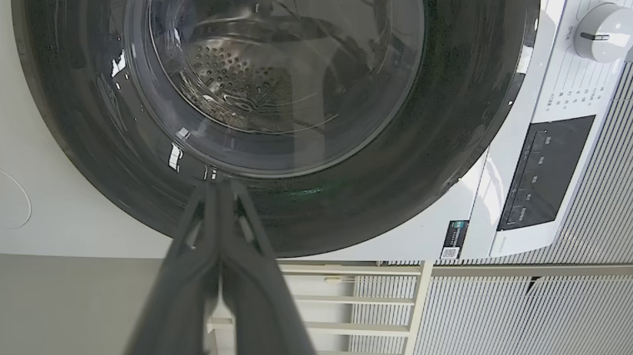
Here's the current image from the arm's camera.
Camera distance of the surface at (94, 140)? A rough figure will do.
About 14 in.

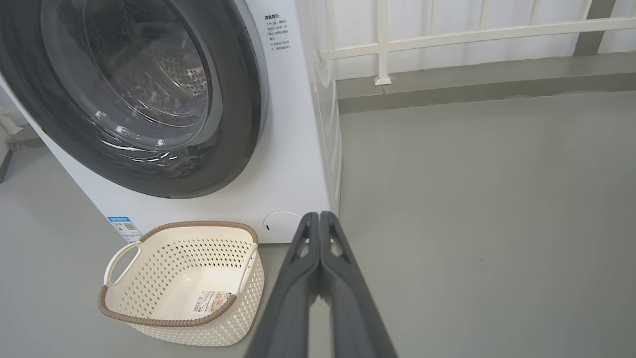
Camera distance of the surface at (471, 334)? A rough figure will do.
About 17 in.

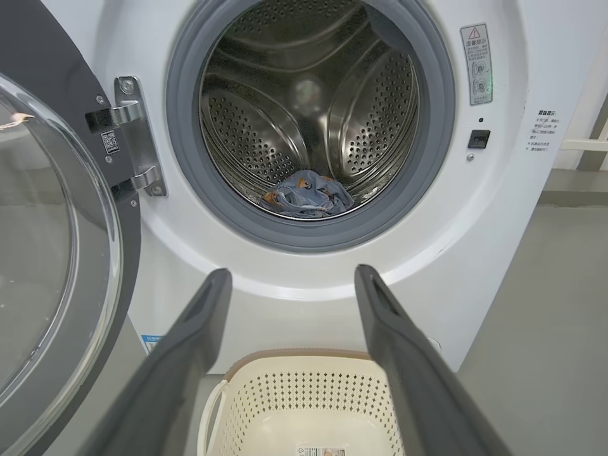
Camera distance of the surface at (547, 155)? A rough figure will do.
About 13 in.

